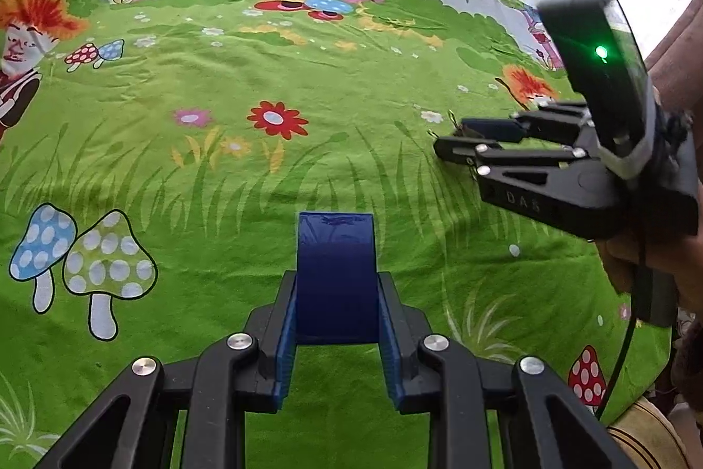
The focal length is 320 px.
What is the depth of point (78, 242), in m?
0.135
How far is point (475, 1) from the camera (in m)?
0.414
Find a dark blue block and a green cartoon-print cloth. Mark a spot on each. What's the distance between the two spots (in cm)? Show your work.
Dark blue block: pixel (336, 246), depth ≈ 11.3 cm
Green cartoon-print cloth: pixel (172, 84), depth ≈ 20.7 cm
Gap across the image ≈ 15.5 cm
Depth gap = 20.7 - 11.3 = 9.4 cm
Distance = √(gap across the image² + depth gap²) = √(15.5² + 9.4²) = 18.1 cm
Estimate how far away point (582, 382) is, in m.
0.160
